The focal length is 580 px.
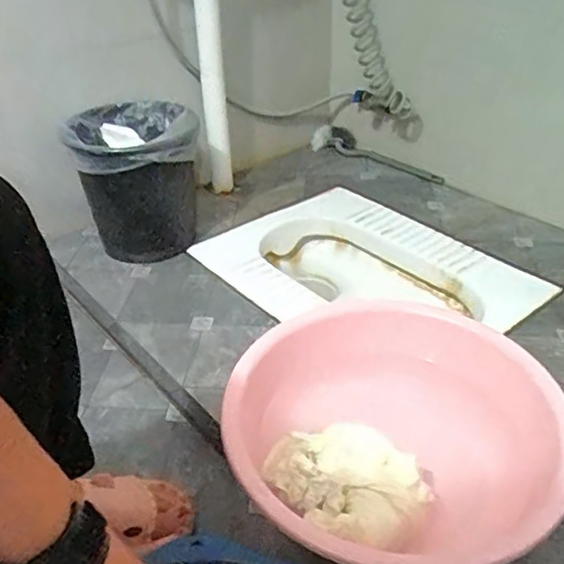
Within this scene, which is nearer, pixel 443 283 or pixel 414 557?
pixel 414 557

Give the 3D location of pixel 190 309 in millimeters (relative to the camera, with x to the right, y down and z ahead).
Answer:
(-148, 44, 933)

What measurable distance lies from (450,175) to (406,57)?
27.3cm

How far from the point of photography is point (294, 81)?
1.546 meters

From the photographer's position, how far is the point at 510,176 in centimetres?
116.7

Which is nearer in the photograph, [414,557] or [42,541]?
[42,541]

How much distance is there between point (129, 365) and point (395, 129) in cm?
82.8

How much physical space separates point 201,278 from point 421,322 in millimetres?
435

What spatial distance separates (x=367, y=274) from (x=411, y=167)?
33.4 cm

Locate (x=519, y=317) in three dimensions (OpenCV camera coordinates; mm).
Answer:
(410, 61, 1000)

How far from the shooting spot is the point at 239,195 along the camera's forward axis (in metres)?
1.306

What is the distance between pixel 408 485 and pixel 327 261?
2.292 ft

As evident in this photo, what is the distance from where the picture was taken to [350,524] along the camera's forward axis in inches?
21.11

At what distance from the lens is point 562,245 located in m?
1.128

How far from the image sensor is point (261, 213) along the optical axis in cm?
127.7

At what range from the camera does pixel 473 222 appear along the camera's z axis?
1.291 meters

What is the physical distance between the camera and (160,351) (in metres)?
0.870

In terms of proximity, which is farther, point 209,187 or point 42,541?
point 209,187

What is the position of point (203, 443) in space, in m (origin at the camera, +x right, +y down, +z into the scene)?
(-0.108, 0.223, 0.792)

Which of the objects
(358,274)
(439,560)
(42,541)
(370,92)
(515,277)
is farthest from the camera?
(370,92)

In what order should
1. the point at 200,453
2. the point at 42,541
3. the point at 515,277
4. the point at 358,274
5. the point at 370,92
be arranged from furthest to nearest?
the point at 370,92
the point at 358,274
the point at 515,277
the point at 200,453
the point at 42,541

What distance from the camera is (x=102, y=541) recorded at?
0.356 m

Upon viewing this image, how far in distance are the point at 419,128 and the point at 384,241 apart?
12.28 inches
